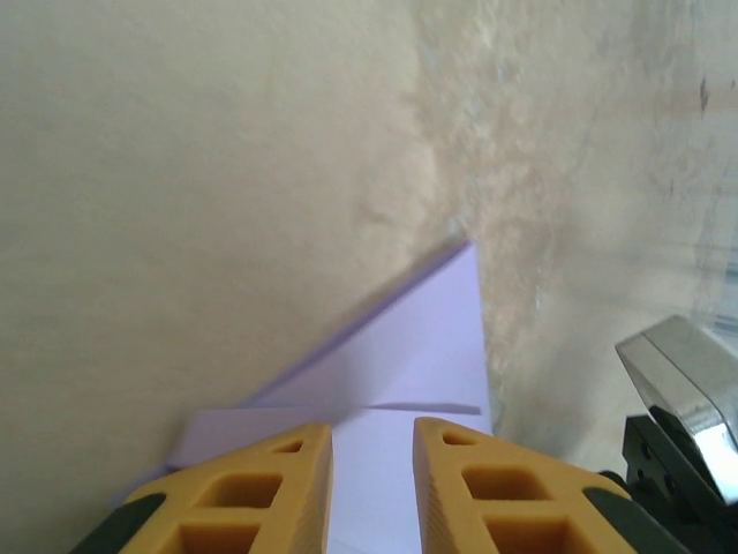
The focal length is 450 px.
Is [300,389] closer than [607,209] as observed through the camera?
Yes

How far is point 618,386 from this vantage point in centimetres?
27.3

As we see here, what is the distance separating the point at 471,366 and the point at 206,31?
0.111 m

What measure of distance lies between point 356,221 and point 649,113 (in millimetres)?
203

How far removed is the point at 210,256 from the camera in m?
0.071

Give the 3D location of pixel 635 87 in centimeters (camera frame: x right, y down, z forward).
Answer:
(12.1, -8.3, 19.8)

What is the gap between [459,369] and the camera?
132mm

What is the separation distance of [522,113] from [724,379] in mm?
93

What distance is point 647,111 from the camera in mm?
216

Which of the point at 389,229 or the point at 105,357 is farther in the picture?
the point at 389,229

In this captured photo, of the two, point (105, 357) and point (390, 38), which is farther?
point (390, 38)

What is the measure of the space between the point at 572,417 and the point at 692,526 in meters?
0.070

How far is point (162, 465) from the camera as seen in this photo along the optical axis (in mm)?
71

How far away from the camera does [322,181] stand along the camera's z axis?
8.4 cm

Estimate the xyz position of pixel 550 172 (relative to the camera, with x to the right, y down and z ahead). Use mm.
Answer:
(63, -34, 152)

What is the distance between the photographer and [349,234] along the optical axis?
9.1 cm

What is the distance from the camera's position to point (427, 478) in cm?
7.6
